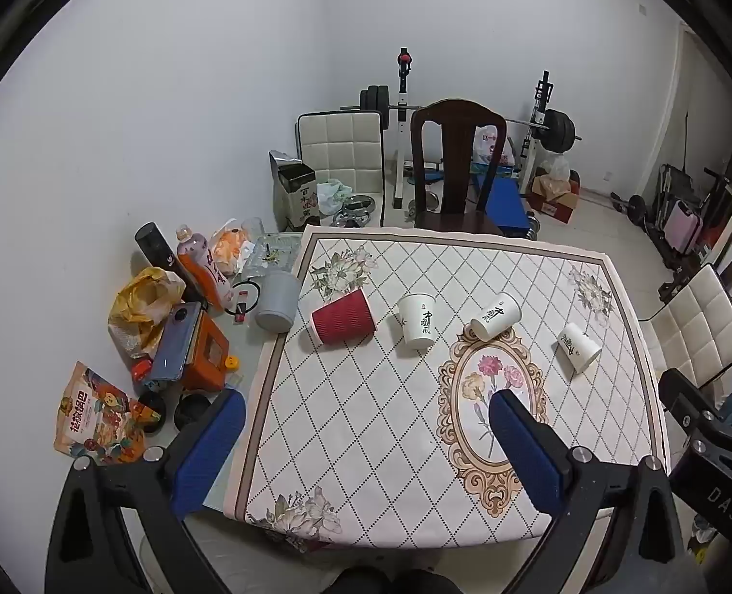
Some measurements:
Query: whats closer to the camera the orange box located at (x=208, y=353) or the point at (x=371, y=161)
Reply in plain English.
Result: Between the orange box located at (x=208, y=353) and the point at (x=371, y=161), the one that comes first in depth is the orange box located at (x=208, y=353).
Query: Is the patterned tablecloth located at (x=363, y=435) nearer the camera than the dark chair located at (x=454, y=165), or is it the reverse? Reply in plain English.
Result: When the patterned tablecloth located at (x=363, y=435) and the dark chair located at (x=454, y=165) are compared by distance to the camera, the closer is the patterned tablecloth.
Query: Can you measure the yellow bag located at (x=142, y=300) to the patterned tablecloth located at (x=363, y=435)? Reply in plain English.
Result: The distance separating the yellow bag located at (x=142, y=300) and the patterned tablecloth located at (x=363, y=435) is roughly 18.5 inches.
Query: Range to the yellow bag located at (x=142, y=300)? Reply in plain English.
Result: From the lens, the yellow bag located at (x=142, y=300) is about 17.4 inches away.
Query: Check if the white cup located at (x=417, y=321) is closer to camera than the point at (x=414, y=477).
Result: no
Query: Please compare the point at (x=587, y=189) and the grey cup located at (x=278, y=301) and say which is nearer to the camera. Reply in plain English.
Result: Measured from the camera, the closer of the point at (x=587, y=189) and the grey cup located at (x=278, y=301) is the grey cup located at (x=278, y=301).
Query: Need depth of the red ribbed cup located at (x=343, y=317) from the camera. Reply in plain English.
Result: In camera coordinates, the red ribbed cup located at (x=343, y=317) has a depth of 20.6 inches.
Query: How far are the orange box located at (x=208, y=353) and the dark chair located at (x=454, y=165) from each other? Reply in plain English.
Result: From the orange box located at (x=208, y=353) to the dark chair located at (x=454, y=165) it is 46.4 inches.
